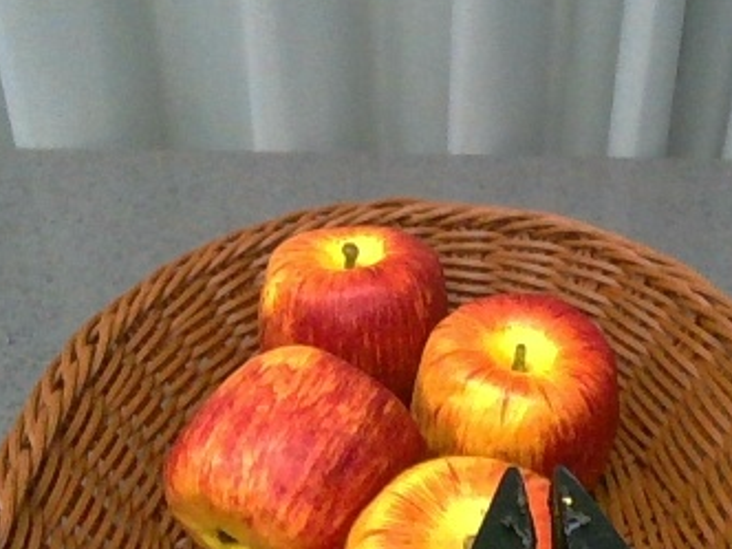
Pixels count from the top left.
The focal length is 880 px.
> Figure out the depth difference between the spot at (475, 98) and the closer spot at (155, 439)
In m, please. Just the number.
0.281
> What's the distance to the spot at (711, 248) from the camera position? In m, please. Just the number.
0.482
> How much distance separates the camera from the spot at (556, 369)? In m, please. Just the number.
0.255
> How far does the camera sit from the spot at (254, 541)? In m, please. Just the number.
0.241
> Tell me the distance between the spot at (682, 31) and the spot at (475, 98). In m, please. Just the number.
0.144
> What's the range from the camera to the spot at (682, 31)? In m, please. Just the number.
0.570
